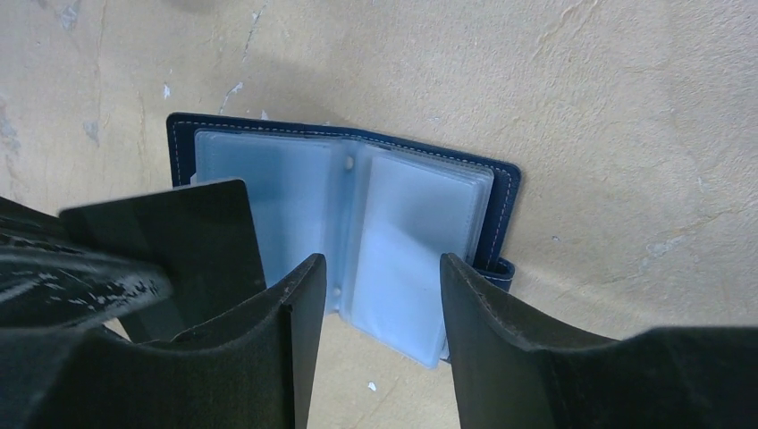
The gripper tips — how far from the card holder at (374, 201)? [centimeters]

3.6 cm.

